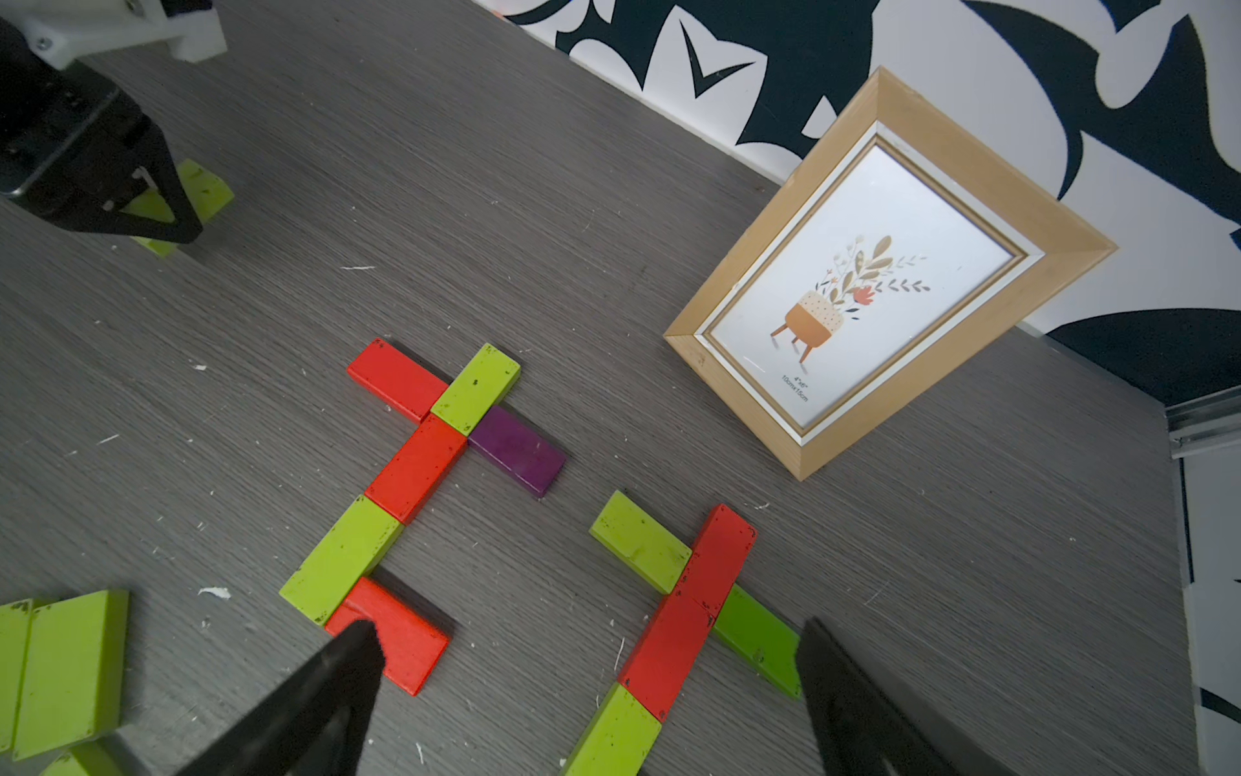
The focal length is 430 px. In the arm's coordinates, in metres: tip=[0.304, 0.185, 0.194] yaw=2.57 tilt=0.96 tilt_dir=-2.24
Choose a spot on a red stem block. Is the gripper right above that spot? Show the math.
Red stem block: pixel (669, 645)
Going straight down, the gripper lands at: (555, 639)
Error right in the image ≈ 0.063 m
Error up in the image ≈ -0.002 m
Image right, in the arm's axes = (cos(yaw), sin(yaw)) = (cos(2.57), sin(2.57)) = (-0.841, 0.541)
Image up, in the arm's axes = (-sin(yaw), cos(yaw)) = (-0.541, -0.841)
Move = error right × image right + error up × image up = 0.063 × (-0.841, 0.541) + (-0.002) × (-0.541, -0.841) = (-0.052, 0.036) m
Goal = tip + move = (0.304, 0.185) + (-0.052, 0.036) = (0.252, 0.221) m
Distance to move = √((-0.052)² + 0.036²) = 0.063 m
Lined up (within 0.02 m)? 0.063 ≥ 0.02, so no
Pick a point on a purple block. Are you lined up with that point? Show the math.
Purple block: pixel (506, 440)
Going straight down, the gripper lands at: (555, 639)
Error right in the image ≈ -0.039 m
Error up in the image ≈ 0.105 m
Image right, in the arm's axes = (cos(yaw), sin(yaw)) = (cos(2.57), sin(2.57)) = (-0.841, 0.541)
Image up, in the arm's axes = (-sin(yaw), cos(yaw)) = (-0.541, -0.841)
Move = error right × image right + error up × image up = -0.039 × (-0.841, 0.541) + 0.105 × (-0.541, -0.841) = (-0.024, -0.109) m
Goal = tip + move = (0.304, 0.185) + (-0.024, -0.109) = (0.280, 0.076) m
Distance to move = √((-0.024)² + (-0.109)²) = 0.112 m
Lined up (within 0.02 m)? 0.112 ≥ 0.02, so no
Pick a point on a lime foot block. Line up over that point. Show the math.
Lime foot block: pixel (351, 551)
Going straight down, the gripper lands at: (555, 639)
Error right in the image ≈ -0.117 m
Error up in the image ≈ 0.039 m
Image right, in the arm's axes = (cos(yaw), sin(yaw)) = (cos(2.57), sin(2.57)) = (-0.841, 0.541)
Image up, in the arm's axes = (-sin(yaw), cos(yaw)) = (-0.541, -0.841)
Move = error right × image right + error up × image up = -0.117 × (-0.841, 0.541) + 0.039 × (-0.541, -0.841) = (0.077, -0.096) m
Goal = tip + move = (0.304, 0.185) + (0.077, -0.096) = (0.381, 0.089) m
Distance to move = √(0.077² + (-0.096)²) = 0.123 m
Lined up already (within 0.02 m)? 0.123 ≥ 0.02, so no
